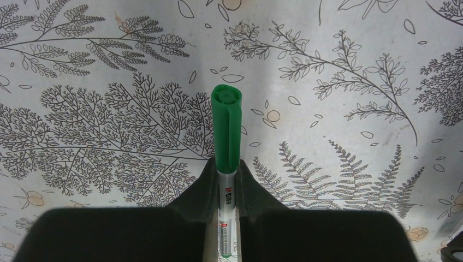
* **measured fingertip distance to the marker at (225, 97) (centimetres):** 6.6
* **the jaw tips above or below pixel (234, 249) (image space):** above
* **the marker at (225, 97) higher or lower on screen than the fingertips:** higher
